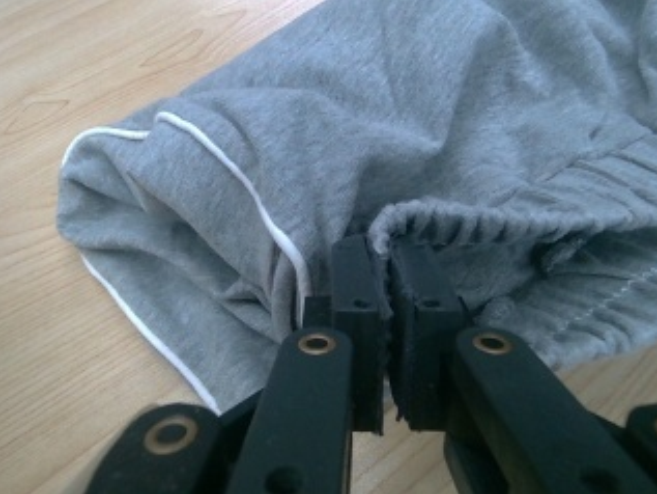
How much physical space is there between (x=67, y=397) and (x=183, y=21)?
18.9cm

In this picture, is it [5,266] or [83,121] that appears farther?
[83,121]

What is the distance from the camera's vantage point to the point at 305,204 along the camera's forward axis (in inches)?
4.35

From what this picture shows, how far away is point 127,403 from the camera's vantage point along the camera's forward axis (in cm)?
14.1

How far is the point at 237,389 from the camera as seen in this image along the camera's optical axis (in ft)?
0.399

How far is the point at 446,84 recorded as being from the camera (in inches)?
5.64

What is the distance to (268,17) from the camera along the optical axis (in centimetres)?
22.9

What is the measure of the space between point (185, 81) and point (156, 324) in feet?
0.403

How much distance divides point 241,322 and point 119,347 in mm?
47

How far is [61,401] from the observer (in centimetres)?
14.3

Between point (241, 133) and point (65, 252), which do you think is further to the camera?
point (65, 252)

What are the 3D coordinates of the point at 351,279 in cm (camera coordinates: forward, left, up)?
(8.9, -0.5, -0.6)

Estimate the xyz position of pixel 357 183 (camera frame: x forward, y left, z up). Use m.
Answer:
(0.119, -0.008, 0.017)

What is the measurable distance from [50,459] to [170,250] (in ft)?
0.236

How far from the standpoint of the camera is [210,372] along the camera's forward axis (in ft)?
0.421

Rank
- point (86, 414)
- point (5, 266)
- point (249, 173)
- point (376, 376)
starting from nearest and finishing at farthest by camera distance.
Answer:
point (376, 376)
point (249, 173)
point (86, 414)
point (5, 266)

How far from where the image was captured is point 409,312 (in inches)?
3.19
